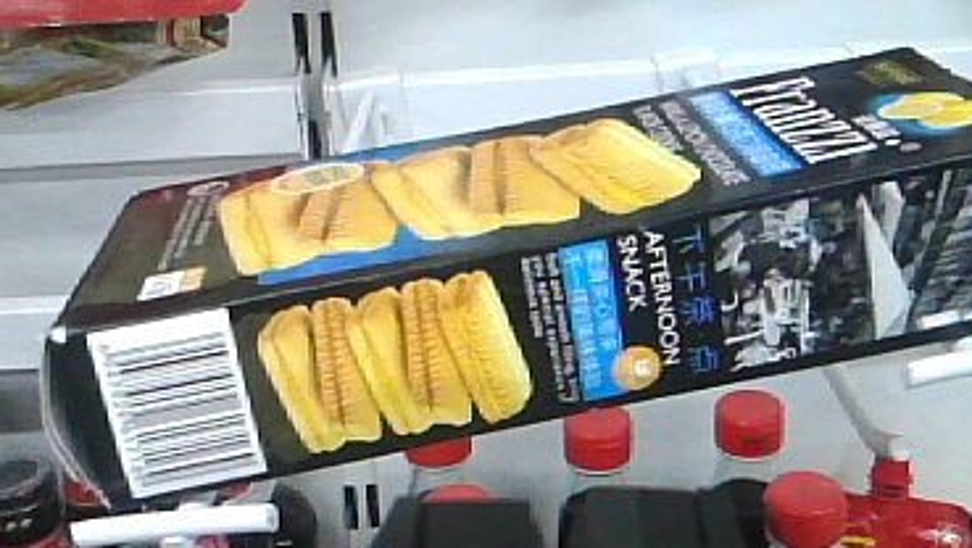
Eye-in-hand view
Which should you avoid if you want the smaller object, the biscuit pack or the barcode? Format: JSON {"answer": "the biscuit pack"}
If a lid made to fit the biscuit pack were put over the barcode, would it be too small? Format: JSON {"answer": "no"}
Was the camera aimed too far left to have the barcode centred? Format: JSON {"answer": "no"}
